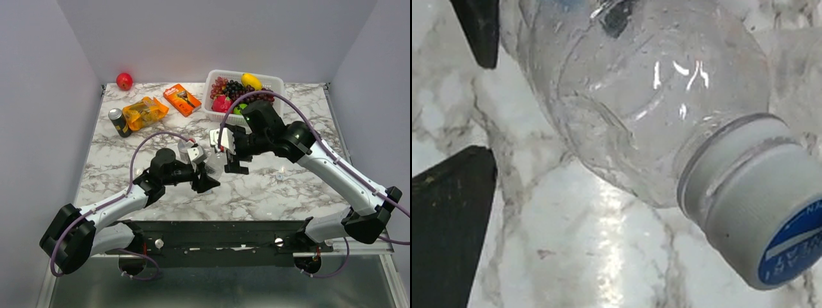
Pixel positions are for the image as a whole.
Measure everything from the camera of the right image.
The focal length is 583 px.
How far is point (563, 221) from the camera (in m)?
0.40
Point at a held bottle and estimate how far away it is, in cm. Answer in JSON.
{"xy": [634, 64], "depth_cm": 14.3}
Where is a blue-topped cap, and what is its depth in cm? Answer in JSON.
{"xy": [774, 219], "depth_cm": 11.0}
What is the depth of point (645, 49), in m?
0.14
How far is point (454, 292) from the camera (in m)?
0.12
